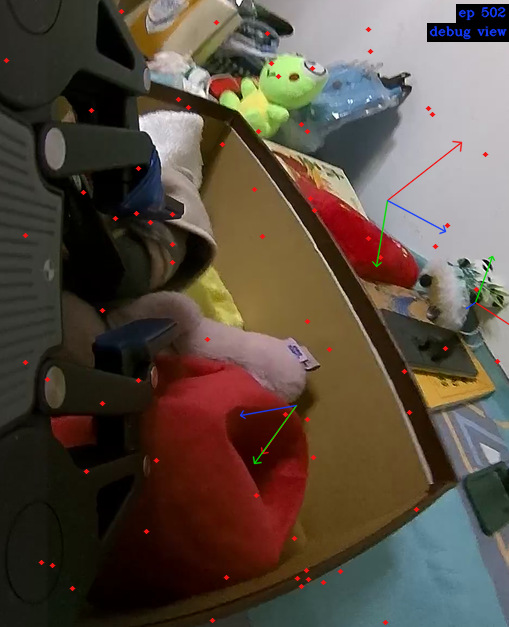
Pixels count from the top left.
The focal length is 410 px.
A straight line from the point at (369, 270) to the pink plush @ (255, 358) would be 12 inches long.
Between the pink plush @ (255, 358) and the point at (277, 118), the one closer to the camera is the pink plush @ (255, 358).
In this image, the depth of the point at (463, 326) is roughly 19 inches.
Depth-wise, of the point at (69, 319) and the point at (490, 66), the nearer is the point at (69, 319).
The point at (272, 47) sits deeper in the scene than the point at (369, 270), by 11 inches.
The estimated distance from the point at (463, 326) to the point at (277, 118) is 16 inches.
